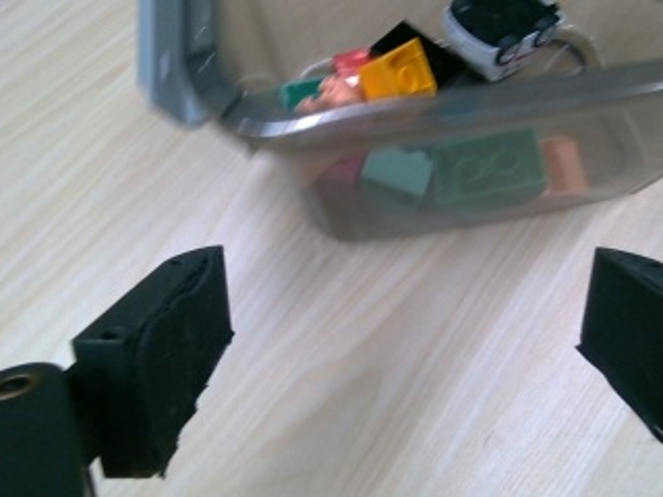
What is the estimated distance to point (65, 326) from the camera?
243 millimetres

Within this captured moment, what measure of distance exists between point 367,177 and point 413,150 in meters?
0.024

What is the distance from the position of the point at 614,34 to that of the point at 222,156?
26.2cm

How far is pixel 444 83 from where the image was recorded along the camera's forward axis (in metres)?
0.243

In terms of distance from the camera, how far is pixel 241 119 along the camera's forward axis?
12.1cm

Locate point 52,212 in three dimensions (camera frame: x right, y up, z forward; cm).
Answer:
(-15.7, 2.1, 26.7)

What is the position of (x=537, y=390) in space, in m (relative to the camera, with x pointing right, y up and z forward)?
(0.099, -0.068, 0.209)

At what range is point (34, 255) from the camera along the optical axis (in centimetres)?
25.8

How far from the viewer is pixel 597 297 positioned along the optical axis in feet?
0.289

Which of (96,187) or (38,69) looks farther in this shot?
(38,69)

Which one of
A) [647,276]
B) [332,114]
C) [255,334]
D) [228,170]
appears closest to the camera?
[647,276]

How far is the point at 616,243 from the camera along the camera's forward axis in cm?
23.0

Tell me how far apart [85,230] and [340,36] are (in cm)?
19.5

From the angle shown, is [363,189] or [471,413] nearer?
[363,189]

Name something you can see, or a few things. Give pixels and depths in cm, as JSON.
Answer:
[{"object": "orange brick", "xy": [398, 71], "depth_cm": 21.8}, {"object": "small black-and-white toy car", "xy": [502, 27], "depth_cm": 22.7}]

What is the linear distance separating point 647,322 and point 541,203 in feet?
0.525

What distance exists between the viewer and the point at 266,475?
209 mm

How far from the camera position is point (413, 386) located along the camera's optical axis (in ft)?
0.706
